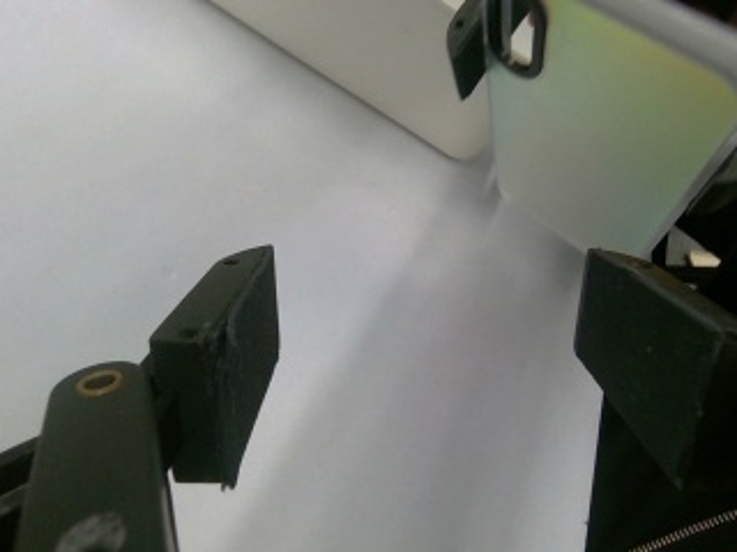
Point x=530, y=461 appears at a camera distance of 26.2 cm.
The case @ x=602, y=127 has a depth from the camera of 14.0 cm.
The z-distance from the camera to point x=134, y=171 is 26.0 cm.
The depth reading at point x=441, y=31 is 28.7 cm.
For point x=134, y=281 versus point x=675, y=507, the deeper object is point x=675, y=507.
